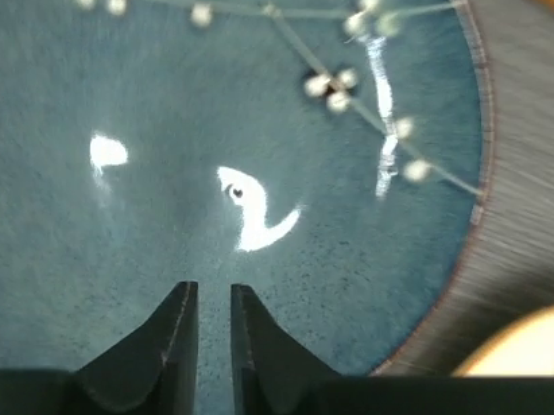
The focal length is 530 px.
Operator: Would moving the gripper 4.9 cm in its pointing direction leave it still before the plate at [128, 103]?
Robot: Yep.
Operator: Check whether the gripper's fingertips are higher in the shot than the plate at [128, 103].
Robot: Nope.
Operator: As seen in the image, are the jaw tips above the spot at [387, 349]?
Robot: Yep.
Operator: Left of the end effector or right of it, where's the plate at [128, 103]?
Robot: Left.
